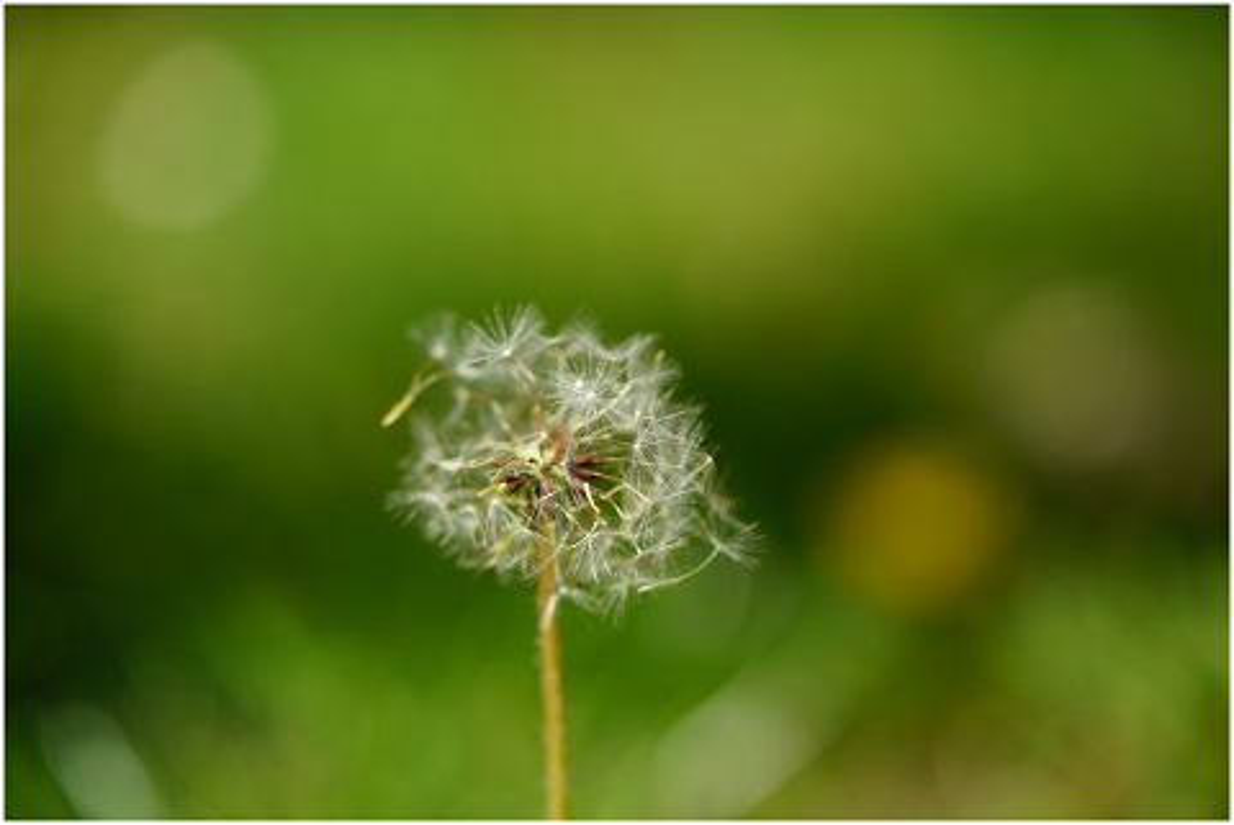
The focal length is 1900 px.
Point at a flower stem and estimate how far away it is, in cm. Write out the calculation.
Position in the image: (551, 687)
Edge pixels: (543, 535), (559, 818)
Size in the image = √((559 - 543)² + (818 - 535)²) = 283 px
Physical size ≈ 2.8 cm
Distance from the camera = focal length × physical size / size in the image = 1900 × 2.8 / 283 = 18.8 cm
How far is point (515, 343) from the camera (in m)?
0.225
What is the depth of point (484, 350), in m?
0.227
